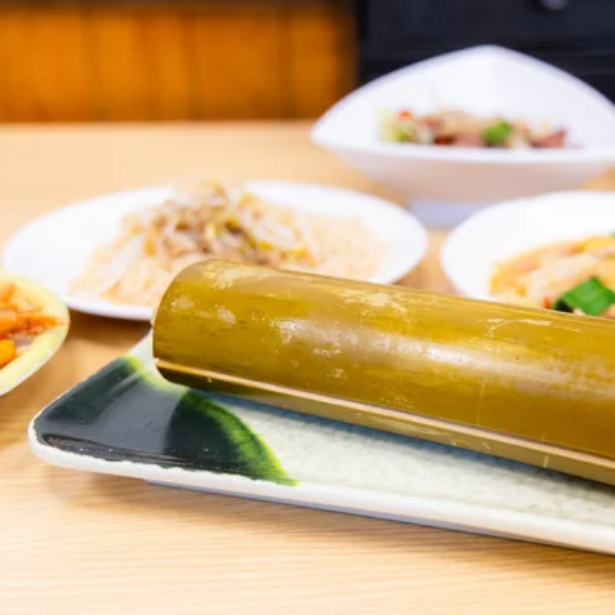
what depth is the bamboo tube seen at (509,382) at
~46.4 centimeters.
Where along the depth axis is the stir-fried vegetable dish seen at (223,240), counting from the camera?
~64.1 centimeters.
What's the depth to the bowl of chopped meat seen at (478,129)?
~74.7 centimeters.
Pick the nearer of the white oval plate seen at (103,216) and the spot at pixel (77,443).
The spot at pixel (77,443).
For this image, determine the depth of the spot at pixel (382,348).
~47.9 centimeters.
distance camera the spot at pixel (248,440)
~48.8 centimeters.
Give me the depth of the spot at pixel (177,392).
~51.1 centimeters.
